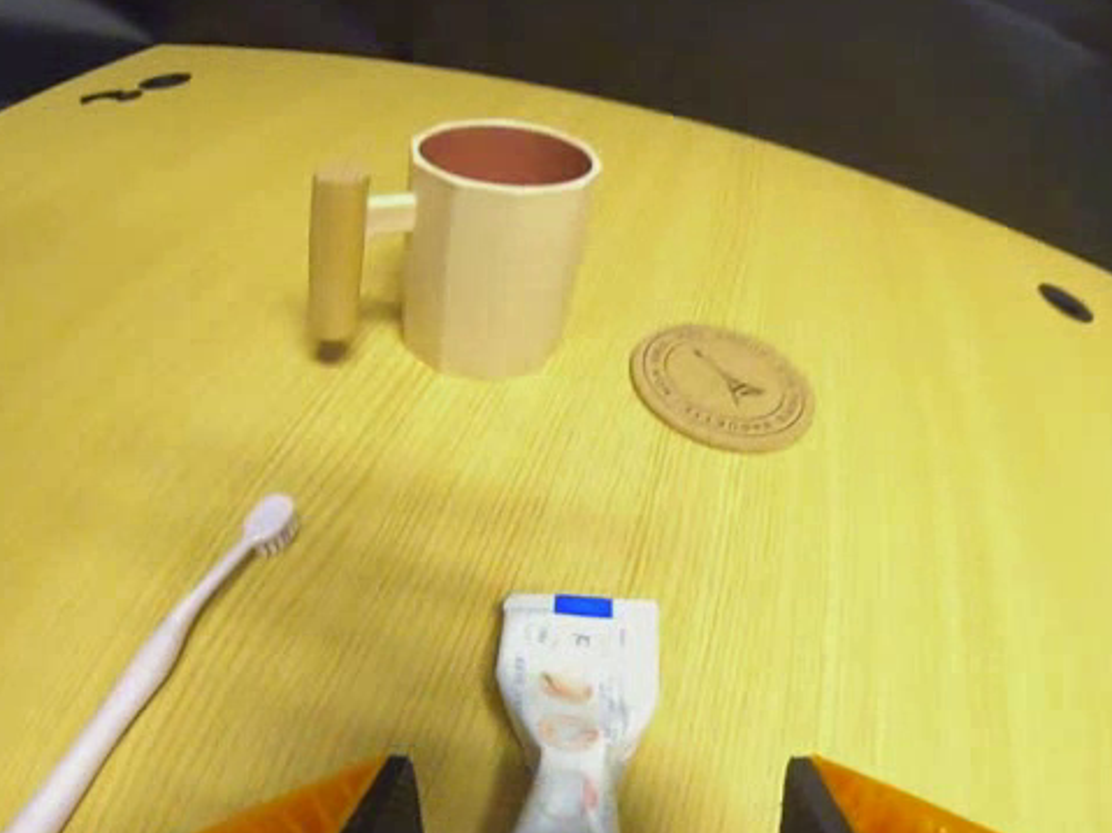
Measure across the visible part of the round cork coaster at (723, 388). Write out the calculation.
Real size ≈ 9.7 cm
Edge pixels: (631, 363), (814, 415)
Size in the image = sqrt((814 - 631)^2 + (415 - 363)^2) = 190 px
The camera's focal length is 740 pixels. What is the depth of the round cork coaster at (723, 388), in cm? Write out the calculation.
Depth = focal length * real size / size in the image = 740 * 9.7 / 190 = 37.8 cm
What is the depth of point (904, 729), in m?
0.237
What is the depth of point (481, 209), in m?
0.266
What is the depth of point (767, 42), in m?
0.538
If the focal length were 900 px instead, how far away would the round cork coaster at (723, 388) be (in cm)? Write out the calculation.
Depth = focal length * real size / size in the image = 900 * 9.7 / 190 = 45.9 cm
